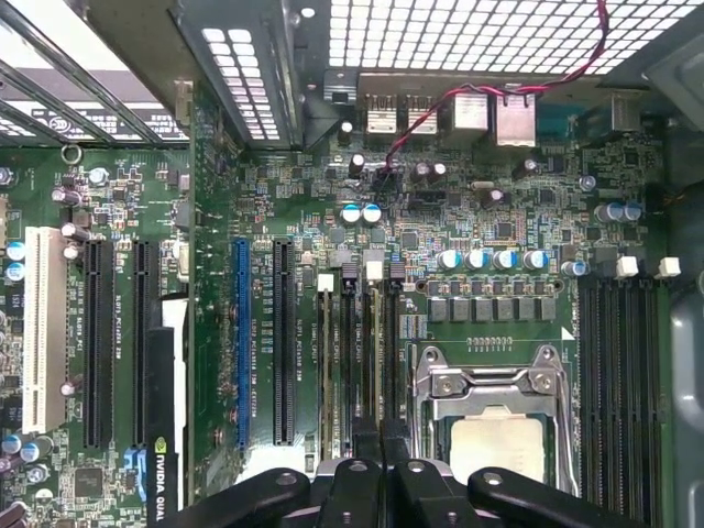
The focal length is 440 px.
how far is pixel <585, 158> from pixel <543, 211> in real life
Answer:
~0.034 metres.
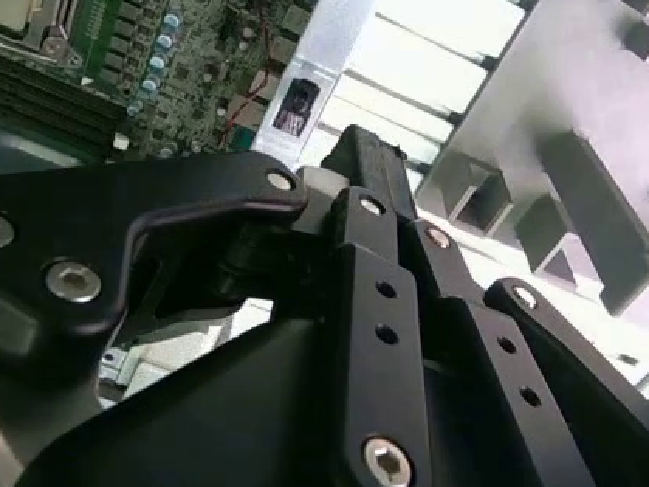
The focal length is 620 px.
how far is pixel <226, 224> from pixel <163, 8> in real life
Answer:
~0.261 metres.
